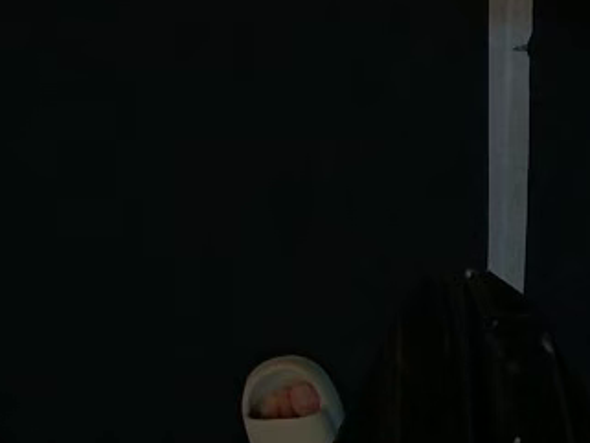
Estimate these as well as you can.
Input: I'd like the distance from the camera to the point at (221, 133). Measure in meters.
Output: 0.646 meters
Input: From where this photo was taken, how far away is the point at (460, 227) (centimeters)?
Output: 61.3 centimeters
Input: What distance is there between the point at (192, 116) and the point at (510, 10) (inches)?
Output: 11.1 inches
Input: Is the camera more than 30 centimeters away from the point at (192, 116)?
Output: yes
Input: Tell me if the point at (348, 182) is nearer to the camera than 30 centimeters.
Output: no
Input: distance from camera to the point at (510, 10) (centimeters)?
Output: 53.3 centimeters
